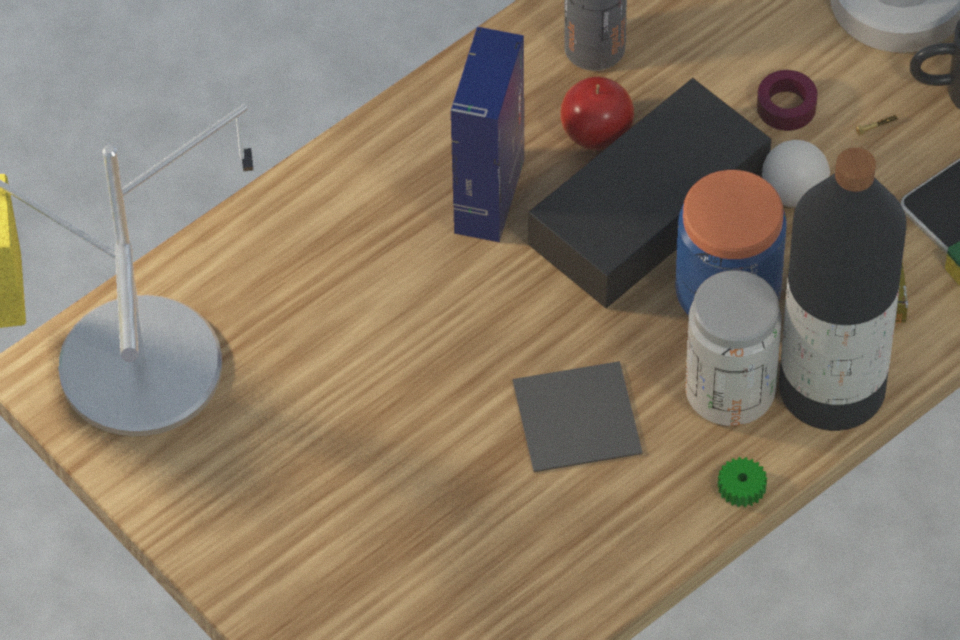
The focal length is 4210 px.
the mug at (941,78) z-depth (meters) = 3.60
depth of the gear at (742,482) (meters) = 3.39
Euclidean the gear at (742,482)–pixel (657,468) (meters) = 0.07
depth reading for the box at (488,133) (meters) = 3.41
